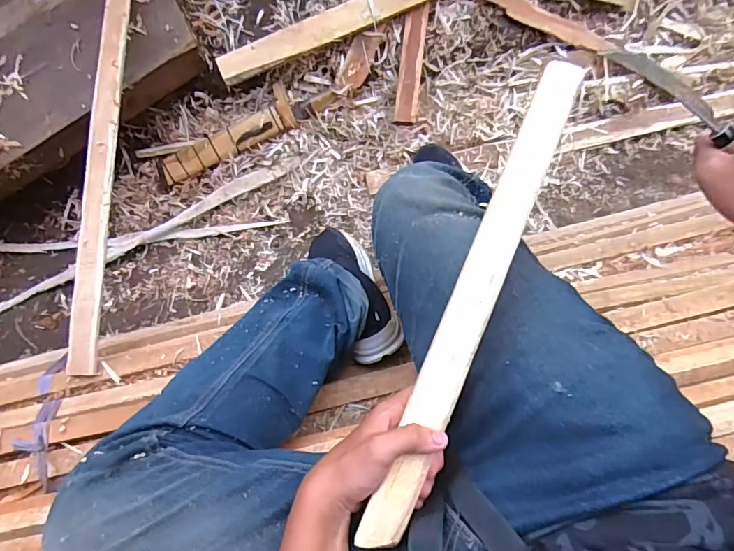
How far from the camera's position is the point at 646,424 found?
353mm

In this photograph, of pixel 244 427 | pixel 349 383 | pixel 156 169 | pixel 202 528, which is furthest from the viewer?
pixel 156 169

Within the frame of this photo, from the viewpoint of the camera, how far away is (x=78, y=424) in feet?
2.06

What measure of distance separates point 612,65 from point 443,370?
0.96 metres

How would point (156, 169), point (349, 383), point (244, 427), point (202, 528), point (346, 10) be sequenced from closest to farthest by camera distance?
1. point (202, 528)
2. point (244, 427)
3. point (349, 383)
4. point (346, 10)
5. point (156, 169)

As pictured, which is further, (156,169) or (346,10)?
(156,169)

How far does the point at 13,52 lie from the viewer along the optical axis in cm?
82.7

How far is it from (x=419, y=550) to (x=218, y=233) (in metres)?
0.82

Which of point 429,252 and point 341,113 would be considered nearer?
point 429,252

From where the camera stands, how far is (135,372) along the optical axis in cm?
70.3

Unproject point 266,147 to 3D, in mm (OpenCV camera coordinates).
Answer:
(-221, -278, 994)

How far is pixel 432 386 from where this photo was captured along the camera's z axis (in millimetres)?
361

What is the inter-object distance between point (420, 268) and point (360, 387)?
246mm

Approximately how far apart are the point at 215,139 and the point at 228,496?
79.2cm

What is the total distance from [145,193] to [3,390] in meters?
0.49

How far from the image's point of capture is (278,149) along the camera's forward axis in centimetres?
99.8

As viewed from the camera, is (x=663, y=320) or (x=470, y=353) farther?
(x=663, y=320)

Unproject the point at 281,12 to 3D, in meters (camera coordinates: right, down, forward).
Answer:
(-0.182, -0.551, 0.958)

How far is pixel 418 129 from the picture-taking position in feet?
3.29

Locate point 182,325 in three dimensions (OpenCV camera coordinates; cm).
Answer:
(-32.7, 8.8, 79.6)

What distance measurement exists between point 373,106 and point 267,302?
1.829ft

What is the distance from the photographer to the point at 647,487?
0.34 m

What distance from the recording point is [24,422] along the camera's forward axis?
0.63m
